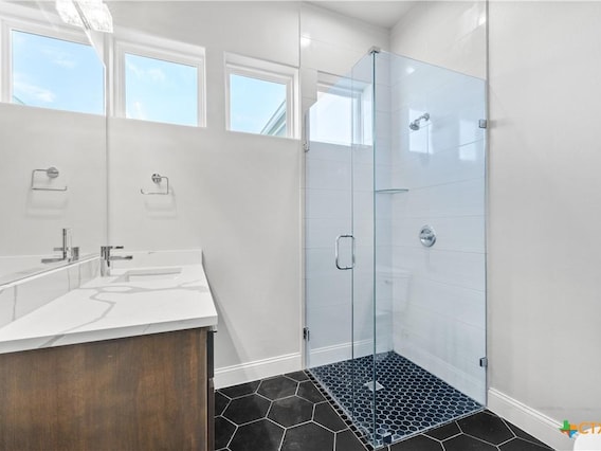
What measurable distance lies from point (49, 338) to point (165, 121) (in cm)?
169

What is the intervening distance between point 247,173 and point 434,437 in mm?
2005

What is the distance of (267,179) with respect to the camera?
2.30 meters

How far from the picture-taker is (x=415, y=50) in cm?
248

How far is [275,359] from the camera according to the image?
2.34 meters

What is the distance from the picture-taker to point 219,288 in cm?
218

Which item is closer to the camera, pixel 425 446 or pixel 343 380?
pixel 425 446

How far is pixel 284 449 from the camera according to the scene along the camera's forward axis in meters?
1.55

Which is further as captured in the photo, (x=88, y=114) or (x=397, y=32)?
(x=397, y=32)

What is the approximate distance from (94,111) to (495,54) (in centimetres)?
238

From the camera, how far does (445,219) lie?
2.12 m

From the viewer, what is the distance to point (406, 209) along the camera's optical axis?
7.37ft

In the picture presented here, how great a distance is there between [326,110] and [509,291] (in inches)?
65.2

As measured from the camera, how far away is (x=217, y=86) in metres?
2.16

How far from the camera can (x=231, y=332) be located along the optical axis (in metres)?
2.21

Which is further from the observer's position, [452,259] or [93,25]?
[452,259]

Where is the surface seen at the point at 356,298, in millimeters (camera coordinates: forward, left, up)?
(2021, -378, -489)

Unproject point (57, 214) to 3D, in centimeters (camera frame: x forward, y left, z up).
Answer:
(134, 105, 5)

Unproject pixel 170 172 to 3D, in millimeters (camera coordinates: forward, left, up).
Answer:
(2047, 862, 357)

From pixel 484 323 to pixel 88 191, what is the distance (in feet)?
8.05

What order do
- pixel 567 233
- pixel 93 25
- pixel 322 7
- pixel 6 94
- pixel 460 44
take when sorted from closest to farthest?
pixel 6 94 < pixel 567 233 < pixel 93 25 < pixel 460 44 < pixel 322 7

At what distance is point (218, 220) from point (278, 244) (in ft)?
1.60

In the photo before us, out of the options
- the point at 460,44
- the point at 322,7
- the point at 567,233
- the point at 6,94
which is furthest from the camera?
the point at 322,7
